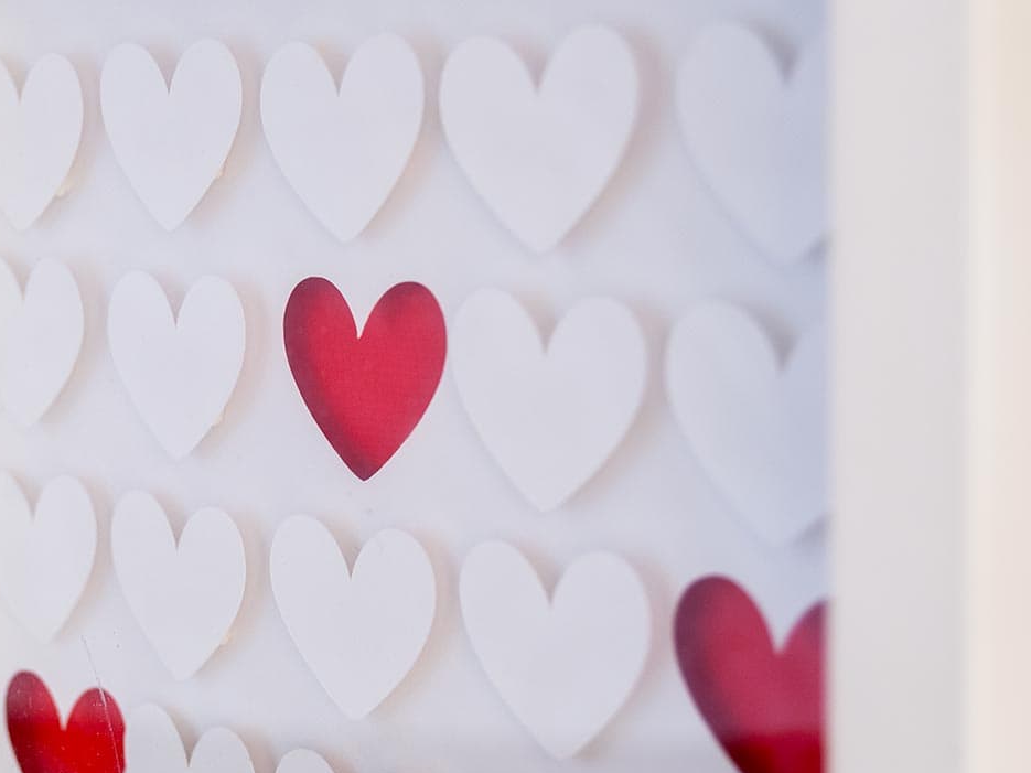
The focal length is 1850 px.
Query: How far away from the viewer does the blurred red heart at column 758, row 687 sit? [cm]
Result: Relative to the camera, the blurred red heart at column 758, row 687 sits at a depth of 24.2 centimeters.
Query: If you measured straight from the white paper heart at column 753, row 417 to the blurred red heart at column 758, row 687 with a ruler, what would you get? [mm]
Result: The estimated distance from the blurred red heart at column 758, row 687 to the white paper heart at column 753, row 417 is 35 millimeters.
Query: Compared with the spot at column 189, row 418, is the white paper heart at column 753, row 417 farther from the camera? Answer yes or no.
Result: no
